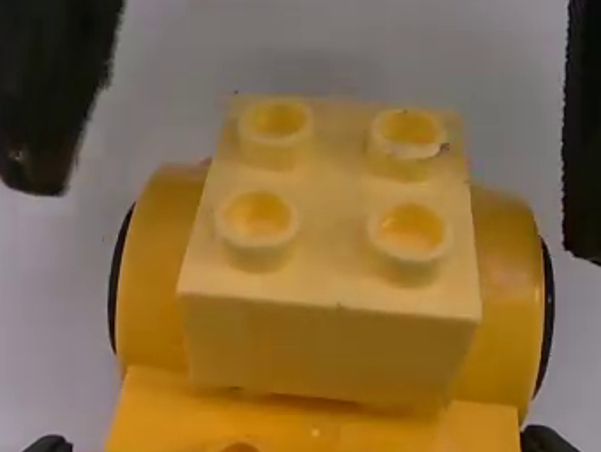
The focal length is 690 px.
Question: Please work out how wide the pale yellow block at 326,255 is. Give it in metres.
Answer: 0.031 metres

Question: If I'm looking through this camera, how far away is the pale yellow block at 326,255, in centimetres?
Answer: 7.5 centimetres

